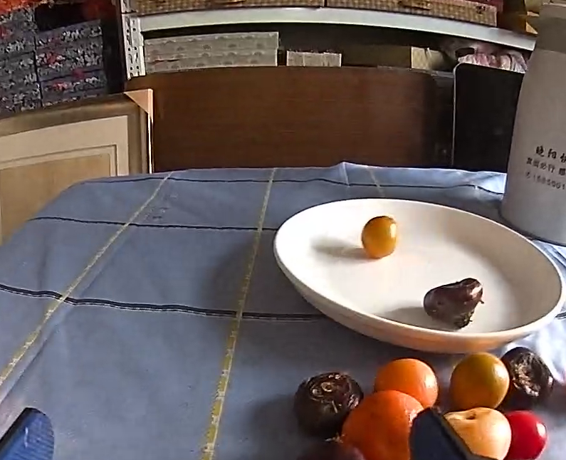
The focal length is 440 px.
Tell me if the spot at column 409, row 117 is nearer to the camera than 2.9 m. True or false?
True.
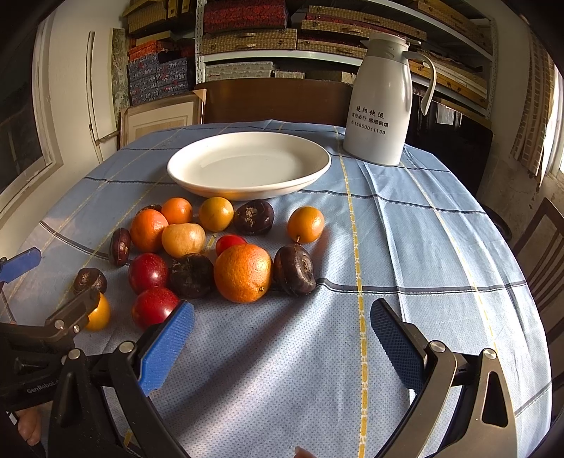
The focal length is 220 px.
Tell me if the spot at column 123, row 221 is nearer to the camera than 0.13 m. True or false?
False.
